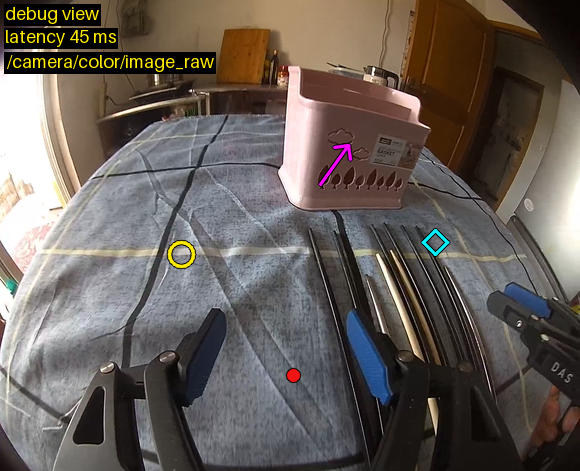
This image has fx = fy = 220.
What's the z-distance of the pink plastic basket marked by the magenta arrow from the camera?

181 millimetres

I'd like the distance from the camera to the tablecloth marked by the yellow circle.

166 millimetres

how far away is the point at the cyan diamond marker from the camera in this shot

213 millimetres

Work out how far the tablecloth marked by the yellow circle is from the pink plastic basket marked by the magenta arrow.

173 millimetres

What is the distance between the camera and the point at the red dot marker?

115 millimetres

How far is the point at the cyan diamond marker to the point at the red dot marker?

209 millimetres

